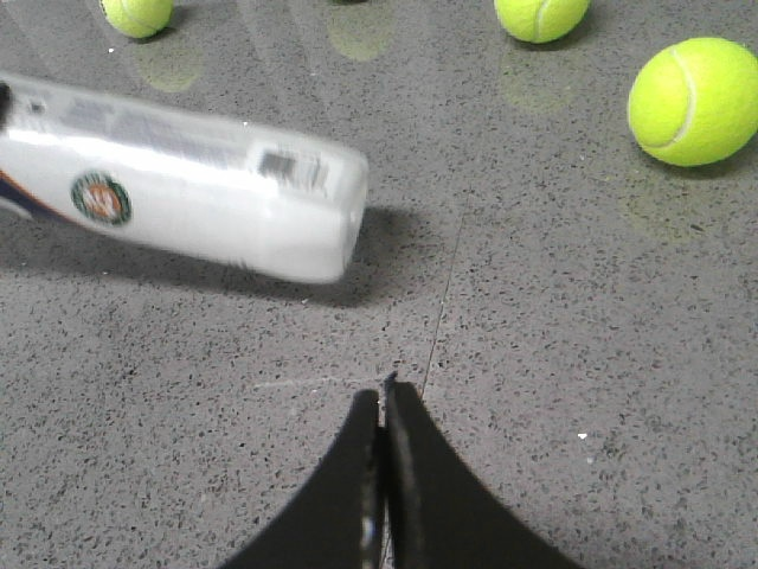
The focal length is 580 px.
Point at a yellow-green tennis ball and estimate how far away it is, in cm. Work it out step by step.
Location: (693, 95)
Edge pixels: (692, 39), (692, 165)
Size in the image = 165 − 39 = 126 px
Physical size ≈ 6.4 cm
Distance from the camera = focal length × physical size / size in the image = 580 × 6.4 / 126 = 29.5 cm
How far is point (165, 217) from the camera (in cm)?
27.4
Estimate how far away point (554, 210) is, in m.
0.331
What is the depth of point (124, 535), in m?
0.261
